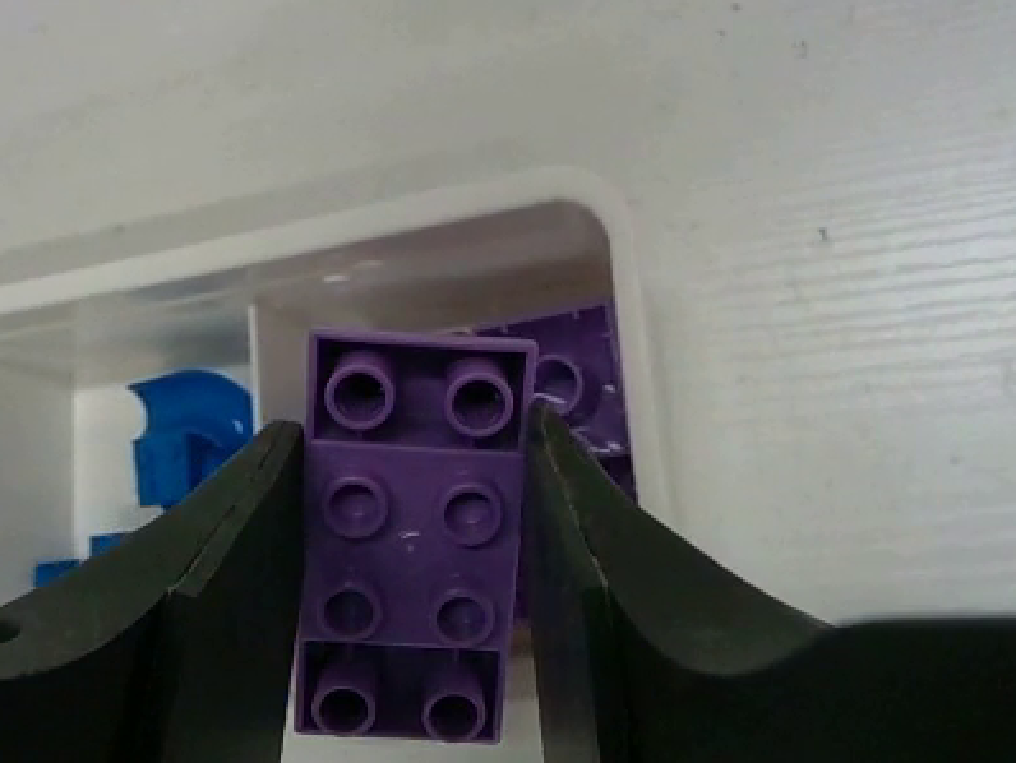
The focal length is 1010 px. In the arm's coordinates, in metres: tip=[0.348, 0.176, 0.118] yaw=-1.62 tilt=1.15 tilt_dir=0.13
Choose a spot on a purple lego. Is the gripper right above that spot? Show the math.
Purple lego: pixel (414, 452)
Spot straight below the gripper: (416, 438)
Gap right in the image ≈ 0.003 m
Gap up in the image ≈ -0.003 m
Image right, in the arm's axes = (cos(yaw), sin(yaw)) = (cos(-1.62), sin(-1.62)) = (-0.049, -0.999)
Image up, in the arm's axes = (-sin(yaw), cos(yaw)) = (0.999, -0.049)
Move = gap right × image right + gap up × image up = 0.003 × (-0.049, -0.999) + (-0.003) × (0.999, -0.049) = (-0.003, -0.003) m
Target = tip + move = (0.348, 0.176) + (-0.003, -0.003) = (0.345, 0.173) m
Distance to move = √((-0.003)² + (-0.003)²) = 0.004 m
Lined up (within 0.02 m)? 0.004 < 0.02, so yes
